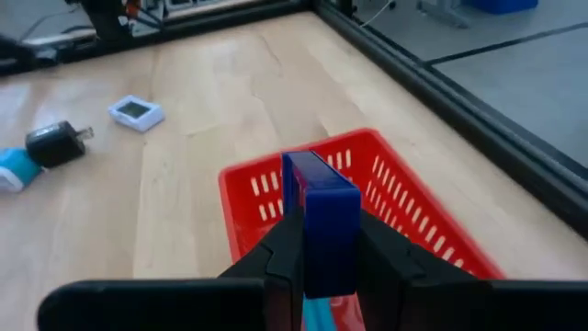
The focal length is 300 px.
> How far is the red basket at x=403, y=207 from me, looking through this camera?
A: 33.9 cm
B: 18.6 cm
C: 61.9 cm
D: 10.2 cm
B
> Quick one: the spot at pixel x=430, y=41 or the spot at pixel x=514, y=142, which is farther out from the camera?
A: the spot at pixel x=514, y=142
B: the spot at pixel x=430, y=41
B
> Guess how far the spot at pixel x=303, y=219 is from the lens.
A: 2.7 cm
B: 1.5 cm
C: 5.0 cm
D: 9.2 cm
D
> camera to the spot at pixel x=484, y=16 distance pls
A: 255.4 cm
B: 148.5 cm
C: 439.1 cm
A
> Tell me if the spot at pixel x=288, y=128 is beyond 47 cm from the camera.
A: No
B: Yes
A
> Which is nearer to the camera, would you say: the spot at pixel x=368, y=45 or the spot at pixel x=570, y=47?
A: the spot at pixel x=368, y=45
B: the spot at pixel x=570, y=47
A
